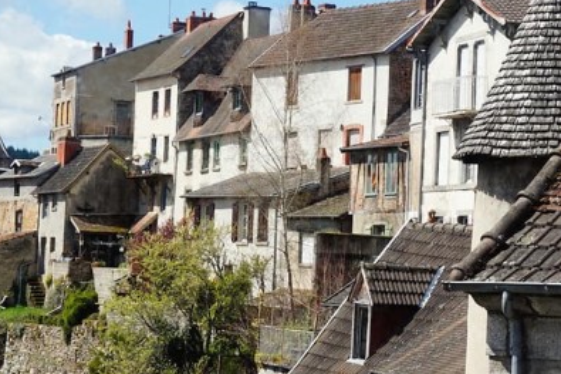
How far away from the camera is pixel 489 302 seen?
36.8 ft

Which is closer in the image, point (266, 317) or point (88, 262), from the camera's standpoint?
point (266, 317)

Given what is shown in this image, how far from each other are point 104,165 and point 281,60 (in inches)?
537

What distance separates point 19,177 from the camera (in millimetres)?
75186

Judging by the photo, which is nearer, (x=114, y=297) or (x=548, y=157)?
(x=548, y=157)

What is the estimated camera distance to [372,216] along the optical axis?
49.0 m

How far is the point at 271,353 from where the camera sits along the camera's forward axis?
39.3 metres

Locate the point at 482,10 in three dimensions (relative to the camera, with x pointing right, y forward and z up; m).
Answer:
(5.39, 42.56, 4.71)

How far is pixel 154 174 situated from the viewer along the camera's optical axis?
225ft

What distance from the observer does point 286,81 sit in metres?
58.9

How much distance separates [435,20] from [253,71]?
1726 cm

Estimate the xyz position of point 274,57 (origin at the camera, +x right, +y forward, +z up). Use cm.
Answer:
(-22, 6025, 490)

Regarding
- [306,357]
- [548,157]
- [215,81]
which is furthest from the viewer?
[215,81]

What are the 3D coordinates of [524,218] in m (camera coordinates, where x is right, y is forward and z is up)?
(1.73, 11.28, -0.22)

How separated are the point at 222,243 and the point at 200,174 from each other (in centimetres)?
1028

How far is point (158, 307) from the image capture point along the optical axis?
4656 cm

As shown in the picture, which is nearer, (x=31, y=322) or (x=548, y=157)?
(x=548, y=157)

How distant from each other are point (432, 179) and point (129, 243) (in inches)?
738

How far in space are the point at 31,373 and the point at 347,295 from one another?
32.5m

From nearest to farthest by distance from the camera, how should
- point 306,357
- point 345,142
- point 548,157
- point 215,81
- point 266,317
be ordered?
point 548,157
point 306,357
point 266,317
point 345,142
point 215,81

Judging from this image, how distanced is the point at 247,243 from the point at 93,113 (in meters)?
26.8

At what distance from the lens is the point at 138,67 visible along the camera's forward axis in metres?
78.8

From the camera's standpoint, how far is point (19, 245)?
69379mm
